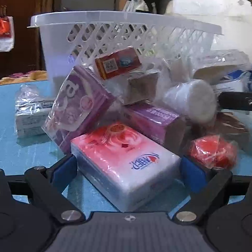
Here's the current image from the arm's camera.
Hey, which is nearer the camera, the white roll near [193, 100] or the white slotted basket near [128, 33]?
white roll
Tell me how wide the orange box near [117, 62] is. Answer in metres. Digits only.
0.022
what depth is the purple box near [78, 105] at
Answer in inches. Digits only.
6.4
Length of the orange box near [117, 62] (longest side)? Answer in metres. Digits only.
0.040
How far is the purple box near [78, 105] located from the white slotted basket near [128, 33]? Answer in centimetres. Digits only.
11.7
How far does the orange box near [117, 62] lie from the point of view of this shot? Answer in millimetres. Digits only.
177
